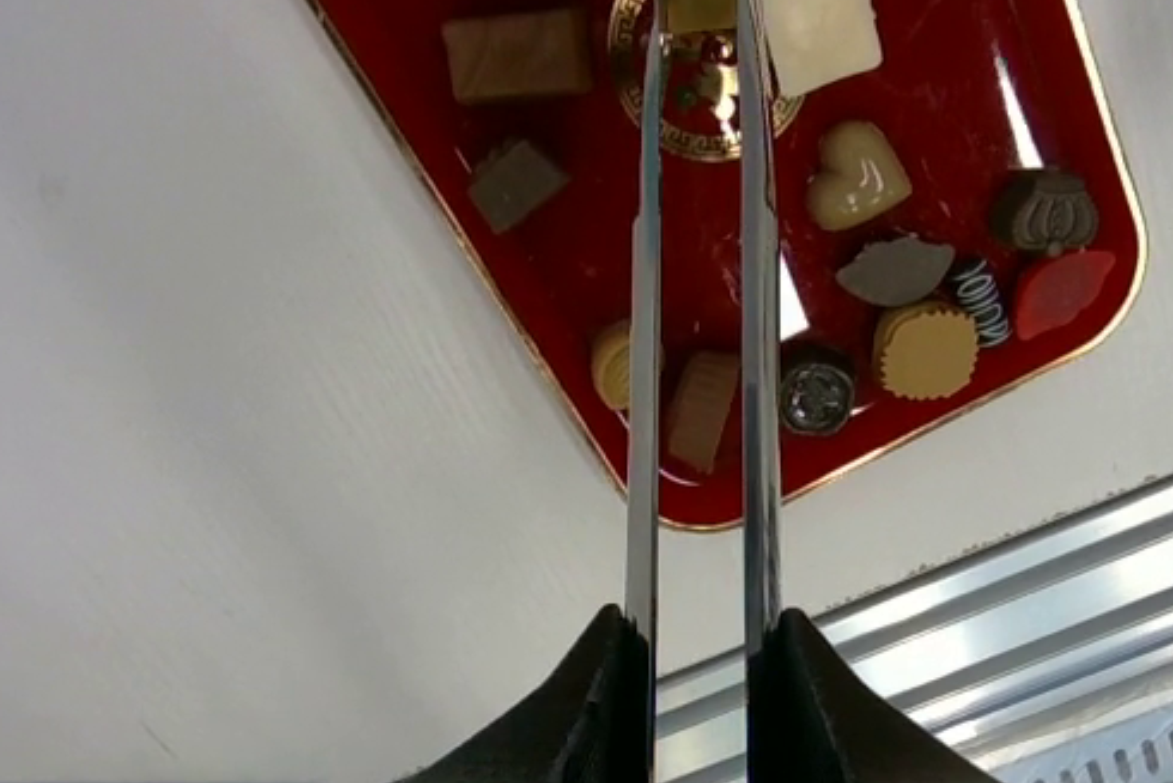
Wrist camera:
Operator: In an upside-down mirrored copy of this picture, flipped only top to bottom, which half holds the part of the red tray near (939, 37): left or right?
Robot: right
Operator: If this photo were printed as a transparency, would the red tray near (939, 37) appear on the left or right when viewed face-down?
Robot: left
